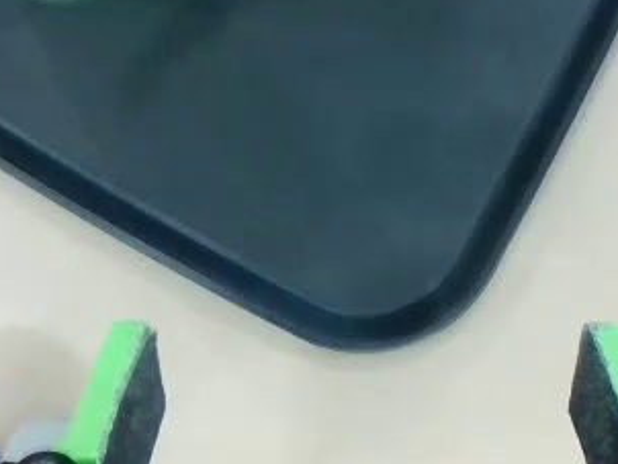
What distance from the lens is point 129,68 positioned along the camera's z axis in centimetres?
30.4

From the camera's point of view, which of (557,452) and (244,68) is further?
(557,452)

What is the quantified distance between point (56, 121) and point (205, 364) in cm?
12.3

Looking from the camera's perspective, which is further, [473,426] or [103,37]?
[473,426]

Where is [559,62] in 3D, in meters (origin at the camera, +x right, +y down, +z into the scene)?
(0.110, -0.074, 0.307)

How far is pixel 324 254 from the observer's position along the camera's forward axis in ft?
1.024

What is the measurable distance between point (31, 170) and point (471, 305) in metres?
0.193

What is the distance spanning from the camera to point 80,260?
314 millimetres

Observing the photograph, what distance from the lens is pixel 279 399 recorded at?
32.1cm

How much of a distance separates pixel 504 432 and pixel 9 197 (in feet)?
0.809

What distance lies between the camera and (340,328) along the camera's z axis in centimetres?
30.9

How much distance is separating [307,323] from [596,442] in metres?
0.191

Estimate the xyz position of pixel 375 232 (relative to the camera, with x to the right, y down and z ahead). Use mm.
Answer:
(28, 0, 312)

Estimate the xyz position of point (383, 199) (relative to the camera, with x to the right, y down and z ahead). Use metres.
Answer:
(0.031, -0.014, 0.311)

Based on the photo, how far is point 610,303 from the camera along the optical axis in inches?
12.63

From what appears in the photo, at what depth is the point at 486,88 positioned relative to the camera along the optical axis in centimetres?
30.7

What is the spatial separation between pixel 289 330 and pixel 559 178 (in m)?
0.135

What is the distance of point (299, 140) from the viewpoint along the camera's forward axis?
308mm

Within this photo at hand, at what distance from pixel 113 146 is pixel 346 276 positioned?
4.47 inches

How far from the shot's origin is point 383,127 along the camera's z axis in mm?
308
